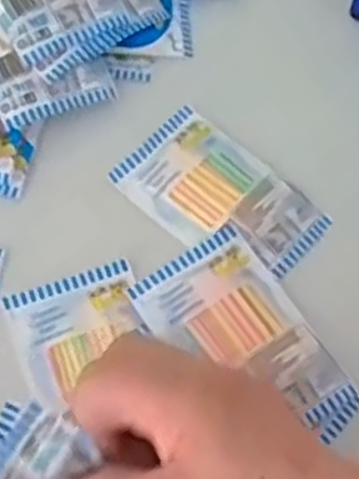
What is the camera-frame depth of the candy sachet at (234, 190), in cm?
42.9
